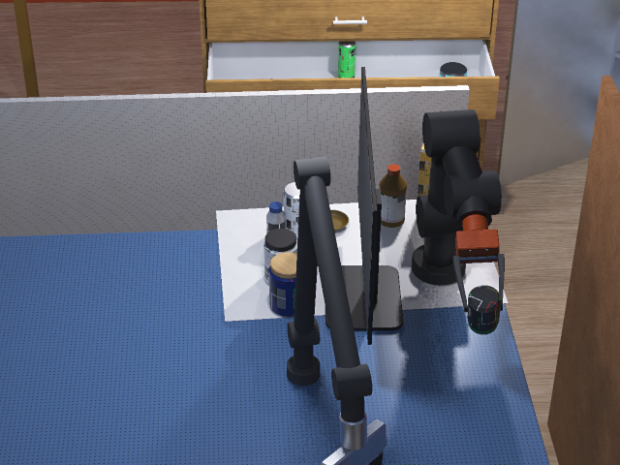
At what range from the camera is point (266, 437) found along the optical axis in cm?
260.2

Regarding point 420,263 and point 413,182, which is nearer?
point 420,263

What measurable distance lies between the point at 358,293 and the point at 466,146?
0.424m

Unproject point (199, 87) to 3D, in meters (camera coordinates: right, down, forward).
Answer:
(-0.427, -0.558, 5.076)

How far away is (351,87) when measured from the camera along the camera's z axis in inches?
152.97

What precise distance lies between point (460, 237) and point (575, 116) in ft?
6.514

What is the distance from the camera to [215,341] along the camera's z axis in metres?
2.829

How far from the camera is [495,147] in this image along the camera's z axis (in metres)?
4.747

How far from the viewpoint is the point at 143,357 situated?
2.786 meters

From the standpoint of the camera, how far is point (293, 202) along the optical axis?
305.7 centimetres

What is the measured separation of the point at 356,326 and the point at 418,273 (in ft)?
0.748

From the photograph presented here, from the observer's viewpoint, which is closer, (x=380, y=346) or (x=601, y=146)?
(x=380, y=346)

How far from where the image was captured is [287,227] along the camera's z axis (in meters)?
3.109

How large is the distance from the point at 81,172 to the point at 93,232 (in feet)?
0.634

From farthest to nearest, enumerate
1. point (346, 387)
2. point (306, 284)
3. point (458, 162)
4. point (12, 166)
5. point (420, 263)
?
point (12, 166) → point (420, 263) → point (458, 162) → point (306, 284) → point (346, 387)

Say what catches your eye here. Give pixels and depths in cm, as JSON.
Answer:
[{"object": "bottle", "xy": [392, 198], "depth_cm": 310.7}]

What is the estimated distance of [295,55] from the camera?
13.629ft

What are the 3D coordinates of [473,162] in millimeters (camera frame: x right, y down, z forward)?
(343, -147, 2768)
